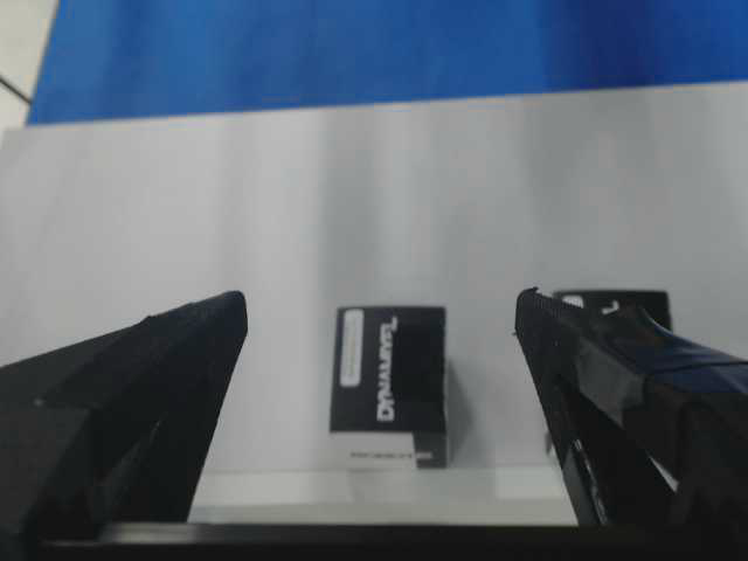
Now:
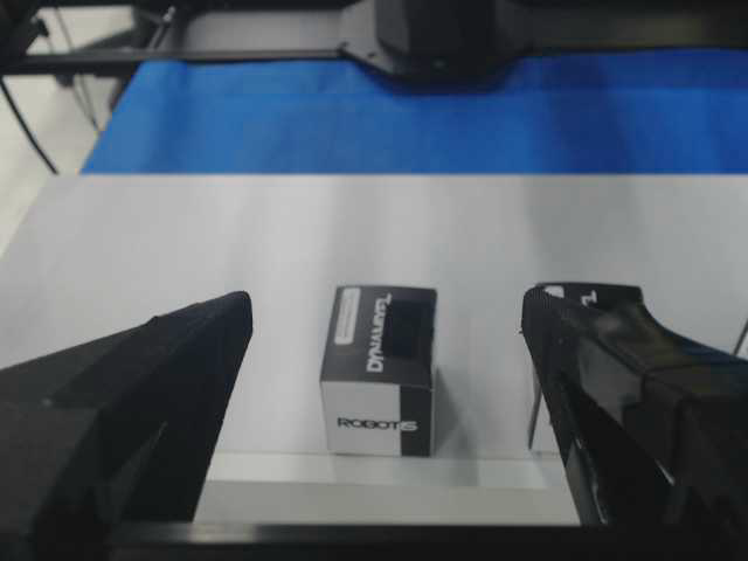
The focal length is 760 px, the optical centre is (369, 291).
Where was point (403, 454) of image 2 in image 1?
[420, 467]
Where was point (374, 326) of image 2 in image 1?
[381, 361]
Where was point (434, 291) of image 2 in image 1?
[442, 309]
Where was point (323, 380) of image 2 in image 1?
[332, 429]
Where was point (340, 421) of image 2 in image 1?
[353, 454]
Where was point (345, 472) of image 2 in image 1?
[362, 491]
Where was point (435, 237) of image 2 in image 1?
[437, 188]
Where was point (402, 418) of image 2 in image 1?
[417, 451]
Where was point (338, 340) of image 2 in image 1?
[344, 381]
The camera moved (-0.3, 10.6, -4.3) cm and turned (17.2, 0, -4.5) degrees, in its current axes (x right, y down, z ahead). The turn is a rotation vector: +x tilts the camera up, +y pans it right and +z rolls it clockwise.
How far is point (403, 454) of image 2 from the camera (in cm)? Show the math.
Same point in image 1: (420, 467)
Lens distortion: small
Corrected for the turn = (420, 467) rotated by (-17.2, 0, 4.5) degrees = (401, 738)
Disparity in y = 738 - 454 = 284 px
Pixels from centre = 738 - 291 = 447 px
Depth = (focal length * move down - pixels from centre * move ahead) / disparity = (760 * 10.6 - 447 * (-4.3)) / 284 = (8056 - (-1922.1)) / 284 = 9978.1 / 284 = 35.1 cm
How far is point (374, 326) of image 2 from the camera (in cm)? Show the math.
Same point in image 1: (381, 361)
Lens distortion: small
Corrected for the turn = (381, 361) rotated by (-17.2, 0, 4.5) degrees = (366, 606)
Disparity in y = 606 - 326 = 280 px
Pixels from centre = 606 - 291 = 315 px
Depth = (focal length * move down - pixels from centre * move ahead) / disparity = (760 * 10.6 - 315 * (-4.3)) / 280 = (8056 - (-1354.5)) / 280 = 9410.5 / 280 = 33.6 cm
